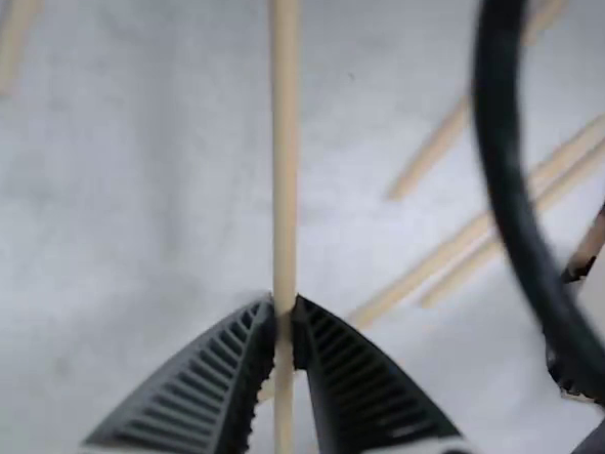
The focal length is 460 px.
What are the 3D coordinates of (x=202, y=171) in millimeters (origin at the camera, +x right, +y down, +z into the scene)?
(-33, -18, 152)

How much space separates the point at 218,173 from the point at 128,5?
54 mm

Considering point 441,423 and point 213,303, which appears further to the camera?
point 213,303

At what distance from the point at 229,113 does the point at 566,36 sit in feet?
0.389

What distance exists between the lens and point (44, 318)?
0.164 m

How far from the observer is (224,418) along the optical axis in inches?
3.48

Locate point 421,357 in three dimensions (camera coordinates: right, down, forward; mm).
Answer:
(54, 60, 212)

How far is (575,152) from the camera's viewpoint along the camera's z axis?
18.1 cm

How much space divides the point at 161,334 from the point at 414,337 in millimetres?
108

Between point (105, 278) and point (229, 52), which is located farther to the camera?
point (105, 278)

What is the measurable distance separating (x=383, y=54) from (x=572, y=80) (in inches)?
2.94

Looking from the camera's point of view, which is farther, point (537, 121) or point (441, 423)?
point (537, 121)

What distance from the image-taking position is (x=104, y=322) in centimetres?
16.9

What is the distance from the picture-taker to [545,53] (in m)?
0.160

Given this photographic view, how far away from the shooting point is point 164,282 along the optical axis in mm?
167

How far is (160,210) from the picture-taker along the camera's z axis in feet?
0.509

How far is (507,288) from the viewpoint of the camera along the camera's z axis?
0.670 ft

